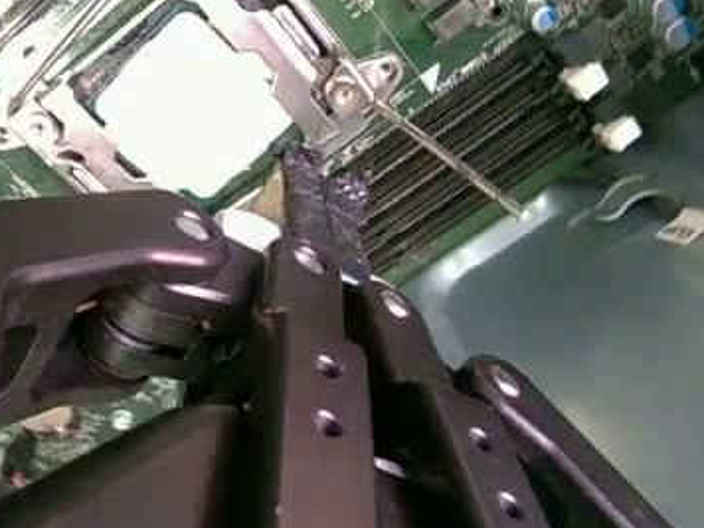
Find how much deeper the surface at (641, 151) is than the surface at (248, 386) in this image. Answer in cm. 14.5 cm more distance.
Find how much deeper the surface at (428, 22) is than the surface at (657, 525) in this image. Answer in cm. 10.6 cm more distance.
